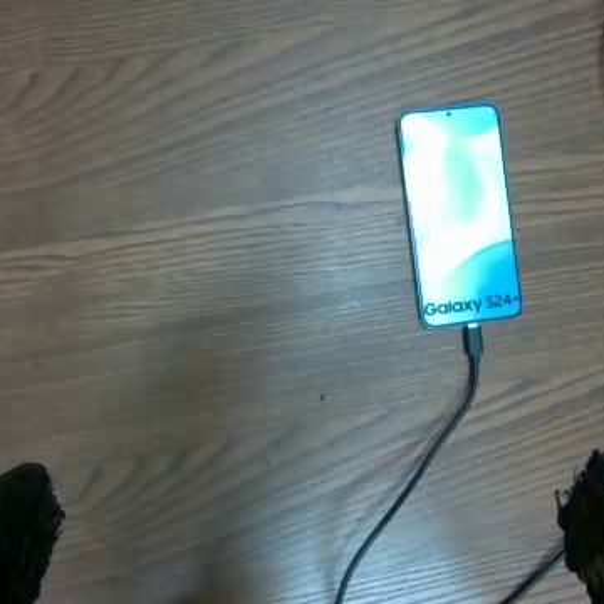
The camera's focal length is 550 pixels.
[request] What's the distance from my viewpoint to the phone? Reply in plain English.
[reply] The camera is 39.7 centimetres from the phone.
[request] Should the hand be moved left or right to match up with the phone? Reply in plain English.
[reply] Right.
